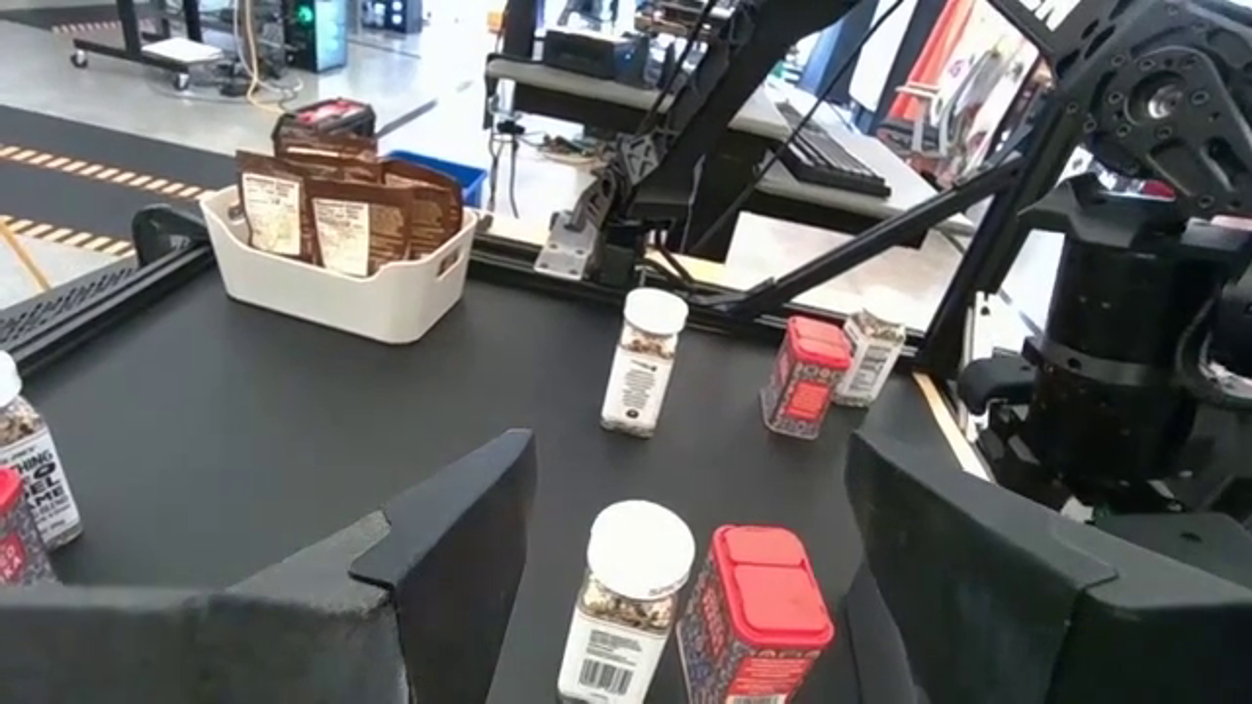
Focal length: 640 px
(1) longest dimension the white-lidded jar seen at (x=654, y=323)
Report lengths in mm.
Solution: 113
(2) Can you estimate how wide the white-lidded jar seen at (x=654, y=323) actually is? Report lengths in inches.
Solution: 1.7
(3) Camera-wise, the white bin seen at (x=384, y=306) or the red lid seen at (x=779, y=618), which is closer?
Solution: red lid
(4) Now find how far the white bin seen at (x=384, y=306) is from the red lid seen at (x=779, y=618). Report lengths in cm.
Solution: 38.1
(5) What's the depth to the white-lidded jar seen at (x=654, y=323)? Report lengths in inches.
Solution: 17.7
